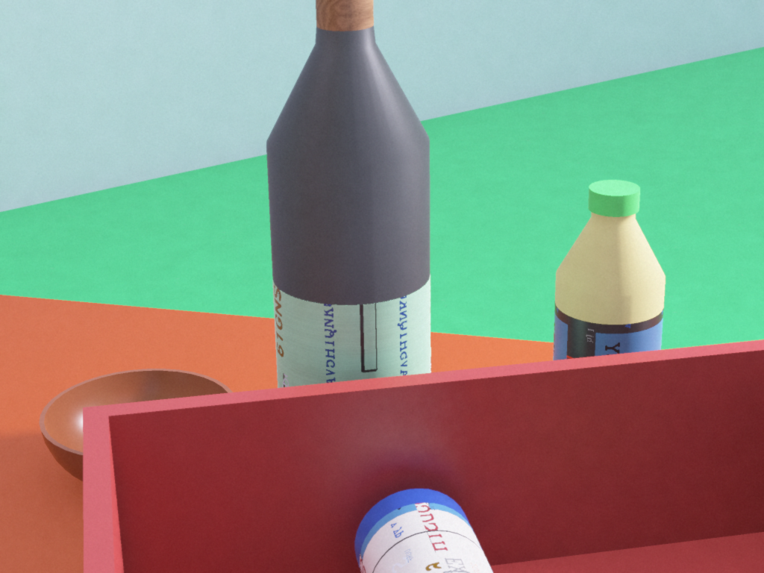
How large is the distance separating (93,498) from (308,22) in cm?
315.2

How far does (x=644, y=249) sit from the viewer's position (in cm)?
84.8

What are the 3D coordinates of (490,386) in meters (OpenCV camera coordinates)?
(0.057, 0.053, 0.759)

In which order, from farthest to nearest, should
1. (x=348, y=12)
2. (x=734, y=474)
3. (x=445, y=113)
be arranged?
(x=445, y=113) > (x=734, y=474) > (x=348, y=12)

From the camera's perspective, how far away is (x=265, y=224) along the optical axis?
3249 mm

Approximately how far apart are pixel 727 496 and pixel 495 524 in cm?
13.6

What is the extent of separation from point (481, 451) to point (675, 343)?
75.06 inches

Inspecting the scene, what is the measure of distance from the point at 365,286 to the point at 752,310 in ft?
6.964

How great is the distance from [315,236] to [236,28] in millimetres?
2918

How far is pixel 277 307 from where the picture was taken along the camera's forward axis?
0.792 metres

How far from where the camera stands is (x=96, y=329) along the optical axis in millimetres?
1121

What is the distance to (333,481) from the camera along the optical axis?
2.501 feet

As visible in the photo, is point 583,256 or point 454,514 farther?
point 583,256

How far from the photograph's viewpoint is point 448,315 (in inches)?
108.30

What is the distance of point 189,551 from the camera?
2.498 ft

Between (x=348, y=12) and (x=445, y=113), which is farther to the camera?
(x=445, y=113)

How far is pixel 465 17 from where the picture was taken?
4.004 meters

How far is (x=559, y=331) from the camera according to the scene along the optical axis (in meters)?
0.870

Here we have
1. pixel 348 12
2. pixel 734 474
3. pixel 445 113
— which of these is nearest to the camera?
pixel 348 12

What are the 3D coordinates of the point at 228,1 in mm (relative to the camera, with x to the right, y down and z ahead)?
(-379, -703, 3546)

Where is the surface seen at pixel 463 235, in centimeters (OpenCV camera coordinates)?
(18.0, -11.3, 316.1)

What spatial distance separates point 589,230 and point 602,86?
357.4 centimetres

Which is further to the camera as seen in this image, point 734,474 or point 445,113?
point 445,113
